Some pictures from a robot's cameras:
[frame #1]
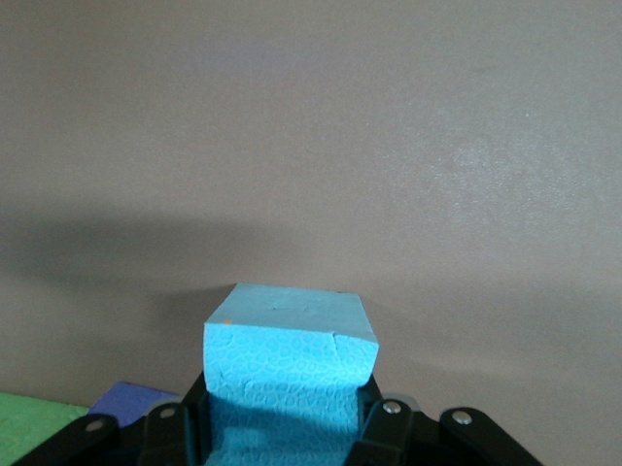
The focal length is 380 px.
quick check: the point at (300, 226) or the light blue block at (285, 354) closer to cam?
The light blue block at (285, 354).
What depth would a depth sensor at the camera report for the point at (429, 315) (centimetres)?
18.5 centimetres.
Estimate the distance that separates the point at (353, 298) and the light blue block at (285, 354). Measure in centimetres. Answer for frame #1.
6.1 centimetres.
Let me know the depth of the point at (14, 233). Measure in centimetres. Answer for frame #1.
18.1 centimetres.
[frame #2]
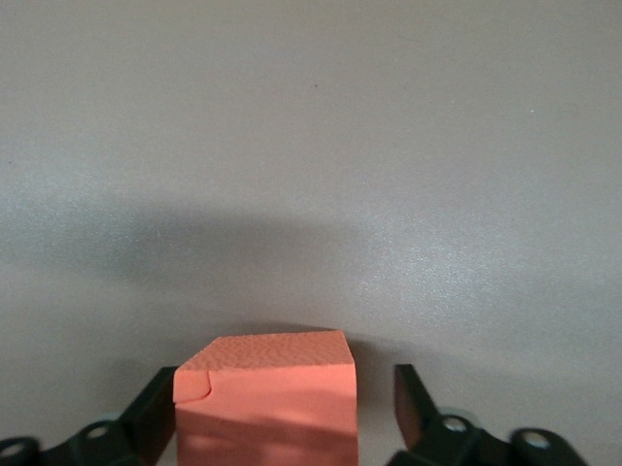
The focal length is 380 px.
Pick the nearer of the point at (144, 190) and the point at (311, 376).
The point at (311, 376).
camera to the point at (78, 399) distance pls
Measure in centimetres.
17.7 centimetres.
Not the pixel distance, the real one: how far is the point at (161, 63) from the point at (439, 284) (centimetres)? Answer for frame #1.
17.0 centimetres.
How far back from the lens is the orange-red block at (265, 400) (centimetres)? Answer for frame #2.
11.9 centimetres.
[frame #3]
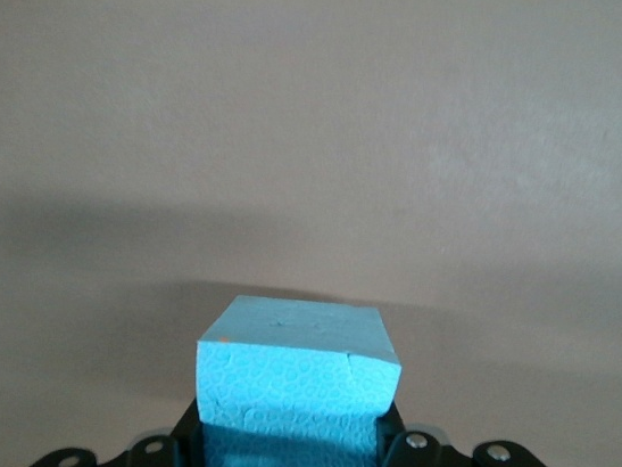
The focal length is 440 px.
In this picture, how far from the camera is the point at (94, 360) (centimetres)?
24.4 centimetres.
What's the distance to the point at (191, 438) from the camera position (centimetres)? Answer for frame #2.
11.8 centimetres.
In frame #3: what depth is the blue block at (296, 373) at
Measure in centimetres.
11.9 centimetres.
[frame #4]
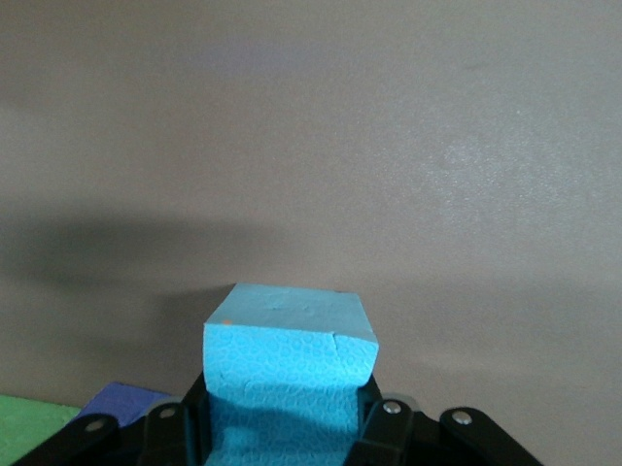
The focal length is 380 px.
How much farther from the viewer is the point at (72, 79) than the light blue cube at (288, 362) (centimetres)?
5.5 centimetres.
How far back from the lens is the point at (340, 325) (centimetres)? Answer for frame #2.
17.9 centimetres.
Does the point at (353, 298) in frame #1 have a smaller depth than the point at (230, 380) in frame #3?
No.
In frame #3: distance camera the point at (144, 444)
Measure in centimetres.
11.4 centimetres.
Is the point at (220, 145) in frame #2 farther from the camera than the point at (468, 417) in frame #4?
Yes.
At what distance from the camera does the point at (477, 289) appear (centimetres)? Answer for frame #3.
23.3 centimetres.
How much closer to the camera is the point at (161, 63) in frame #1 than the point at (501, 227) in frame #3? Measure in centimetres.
5.4 centimetres.
